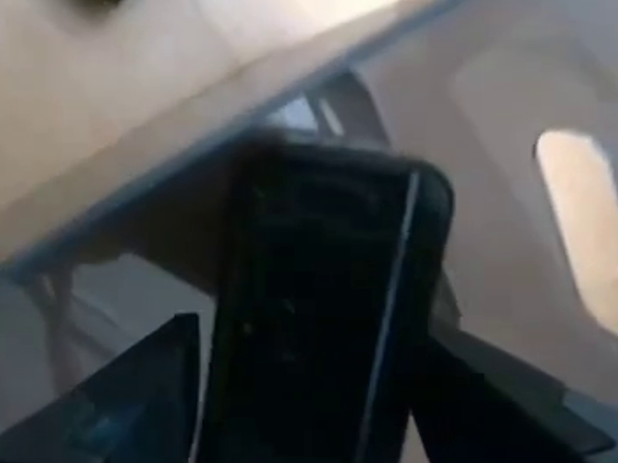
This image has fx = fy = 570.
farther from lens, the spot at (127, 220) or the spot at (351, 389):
spot at (127, 220)
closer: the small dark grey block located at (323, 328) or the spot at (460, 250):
small dark grey block located at (323, 328)
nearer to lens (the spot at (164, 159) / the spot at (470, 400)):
spot at (470, 400)
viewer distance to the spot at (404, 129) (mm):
181
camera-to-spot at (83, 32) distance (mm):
139
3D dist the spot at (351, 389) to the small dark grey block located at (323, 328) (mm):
11
